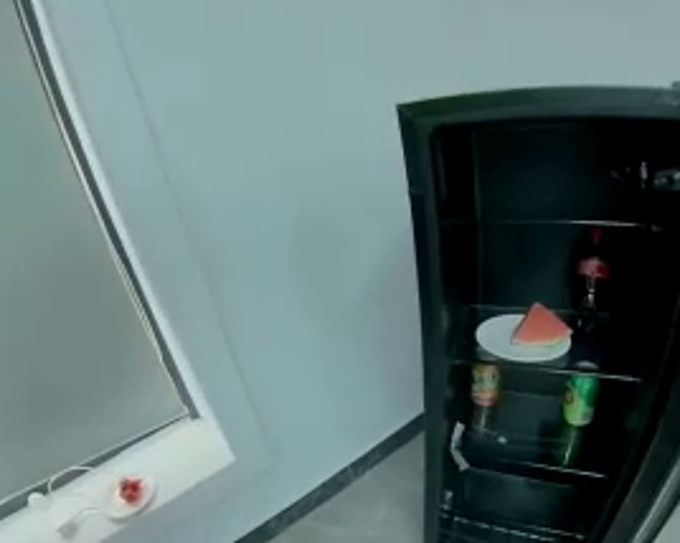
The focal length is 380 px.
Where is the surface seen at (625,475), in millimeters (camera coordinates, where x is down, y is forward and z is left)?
(292, 497, -475)

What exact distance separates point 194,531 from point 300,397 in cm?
47.5

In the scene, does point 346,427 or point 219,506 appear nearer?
point 219,506

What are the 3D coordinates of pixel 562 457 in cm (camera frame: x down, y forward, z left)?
(37.6, 72.8, -50.2)

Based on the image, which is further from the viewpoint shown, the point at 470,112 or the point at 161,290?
the point at 161,290

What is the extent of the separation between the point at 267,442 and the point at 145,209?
0.64 metres

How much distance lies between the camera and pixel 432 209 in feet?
1.74

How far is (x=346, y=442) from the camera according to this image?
1099 mm

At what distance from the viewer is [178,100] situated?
0.69m

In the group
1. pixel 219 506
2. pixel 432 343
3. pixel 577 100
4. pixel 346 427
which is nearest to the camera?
pixel 577 100

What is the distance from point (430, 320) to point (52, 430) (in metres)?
0.92

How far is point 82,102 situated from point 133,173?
15.5cm

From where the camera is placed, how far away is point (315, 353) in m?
0.97

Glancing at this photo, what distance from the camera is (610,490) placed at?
21.20 inches

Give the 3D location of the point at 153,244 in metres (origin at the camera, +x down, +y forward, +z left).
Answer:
(-0.064, 0.694, 0.351)

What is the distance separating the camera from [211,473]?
2.662 feet

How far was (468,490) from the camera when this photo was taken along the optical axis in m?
0.83

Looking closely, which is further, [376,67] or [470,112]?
[376,67]

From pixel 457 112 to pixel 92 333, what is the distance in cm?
84.1

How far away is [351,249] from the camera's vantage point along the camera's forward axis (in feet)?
3.24

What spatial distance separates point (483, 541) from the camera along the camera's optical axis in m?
0.77

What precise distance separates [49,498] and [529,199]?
54.33 inches

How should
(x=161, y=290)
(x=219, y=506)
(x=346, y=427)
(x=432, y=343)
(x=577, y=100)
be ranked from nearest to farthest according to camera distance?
(x=577, y=100), (x=432, y=343), (x=161, y=290), (x=219, y=506), (x=346, y=427)
